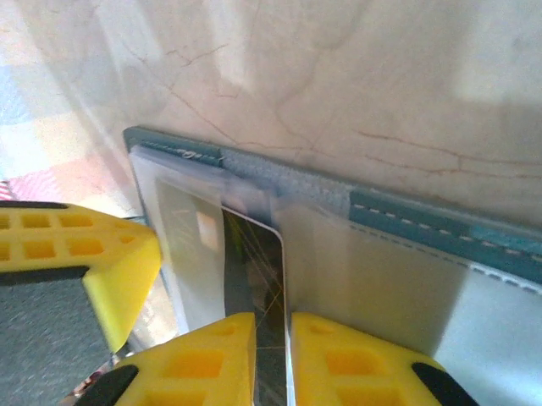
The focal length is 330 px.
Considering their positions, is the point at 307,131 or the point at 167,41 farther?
the point at 167,41

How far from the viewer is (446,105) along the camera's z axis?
0.050 meters

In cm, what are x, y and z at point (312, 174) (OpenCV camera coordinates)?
(1.0, -0.6, 7.2)

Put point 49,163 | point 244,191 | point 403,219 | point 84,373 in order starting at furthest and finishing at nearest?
point 49,163
point 84,373
point 244,191
point 403,219

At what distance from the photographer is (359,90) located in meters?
0.059

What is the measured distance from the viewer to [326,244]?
0.243ft

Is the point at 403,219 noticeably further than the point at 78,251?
No

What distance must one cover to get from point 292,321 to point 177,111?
70 millimetres

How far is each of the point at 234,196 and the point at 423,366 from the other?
0.055 meters

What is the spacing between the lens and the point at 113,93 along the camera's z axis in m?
0.128

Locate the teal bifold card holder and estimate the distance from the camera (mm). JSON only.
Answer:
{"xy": [406, 216], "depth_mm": 60}

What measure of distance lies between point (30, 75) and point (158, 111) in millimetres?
145

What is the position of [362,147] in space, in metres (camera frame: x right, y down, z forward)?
(0.018, -0.011, 0.063)

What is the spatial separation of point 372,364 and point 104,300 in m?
0.077

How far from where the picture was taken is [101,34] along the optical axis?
11.7 centimetres

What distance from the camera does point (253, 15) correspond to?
68mm

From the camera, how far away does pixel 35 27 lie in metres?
0.158

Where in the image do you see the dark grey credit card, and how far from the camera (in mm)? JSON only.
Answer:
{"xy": [254, 254], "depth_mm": 88}

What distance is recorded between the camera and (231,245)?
0.307 ft
